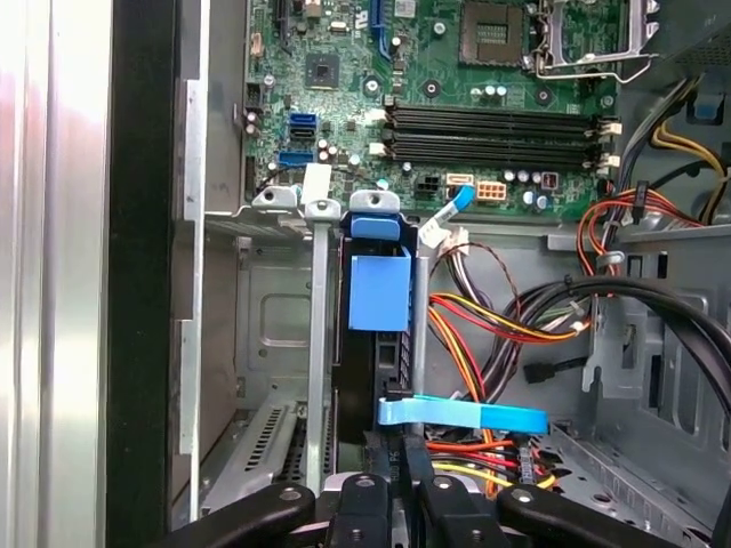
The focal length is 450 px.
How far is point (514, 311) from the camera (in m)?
0.270
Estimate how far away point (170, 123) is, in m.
0.136
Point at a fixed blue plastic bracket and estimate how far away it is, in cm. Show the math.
Location: (430, 410)
Edge pixels: (378, 408), (546, 418)
Size in pixels = sqrt((546 - 378)^2 + (418 - 408)^2) = 168 px
Physical size ≈ 5.8 cm
Distance from the camera = focal length * physical size / size in pixels = 450 * 5.8 / 168 = 15.5 cm
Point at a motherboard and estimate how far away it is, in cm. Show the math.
Location: (419, 96)
Edge pixels: (244, 100), (613, 112)
Size in pixels = sqrt((613 - 244)^2 + (112 - 100)^2) = 369 px
Physical size ≈ 24.1 cm
Distance from the camera = focal length * physical size / size in pixels = 450 * 24.1 / 369 = 29.4 cm
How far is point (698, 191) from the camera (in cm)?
31.2
